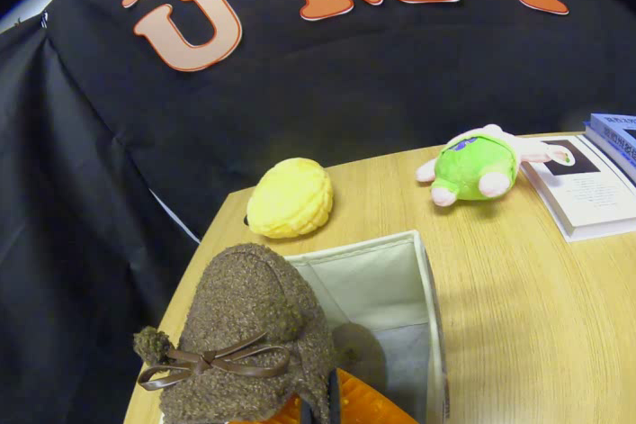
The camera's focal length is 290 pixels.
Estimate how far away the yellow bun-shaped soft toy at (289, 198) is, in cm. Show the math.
True size ~ 14.3 cm
Edges: (250, 198), (332, 198)
Size in pixels = 332 - 250 = 82 px
Depth = focal length * true size / size in pixels = 290 * 14.3 / 82 = 50.6 cm
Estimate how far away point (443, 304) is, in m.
0.34
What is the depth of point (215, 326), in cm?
13.4
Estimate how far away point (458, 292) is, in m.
0.34
